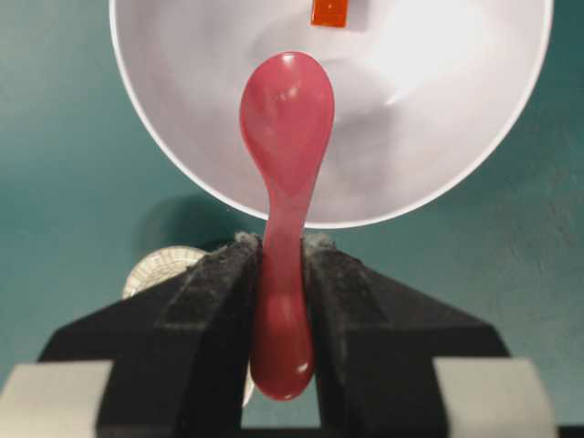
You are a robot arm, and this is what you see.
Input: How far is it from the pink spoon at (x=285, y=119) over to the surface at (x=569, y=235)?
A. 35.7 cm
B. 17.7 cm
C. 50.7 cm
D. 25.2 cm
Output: B
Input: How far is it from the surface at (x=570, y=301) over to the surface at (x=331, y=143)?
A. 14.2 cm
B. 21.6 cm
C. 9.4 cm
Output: A
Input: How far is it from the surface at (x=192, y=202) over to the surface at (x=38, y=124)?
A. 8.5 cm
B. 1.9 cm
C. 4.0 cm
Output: A
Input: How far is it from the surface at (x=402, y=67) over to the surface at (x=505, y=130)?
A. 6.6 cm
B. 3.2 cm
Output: A
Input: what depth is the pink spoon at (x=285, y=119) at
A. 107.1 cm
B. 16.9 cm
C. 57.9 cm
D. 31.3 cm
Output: B
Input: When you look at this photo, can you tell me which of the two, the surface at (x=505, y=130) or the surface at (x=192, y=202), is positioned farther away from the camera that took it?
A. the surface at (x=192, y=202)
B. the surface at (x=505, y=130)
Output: A
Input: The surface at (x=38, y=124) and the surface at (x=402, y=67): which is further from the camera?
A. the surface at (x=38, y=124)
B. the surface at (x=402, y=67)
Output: A
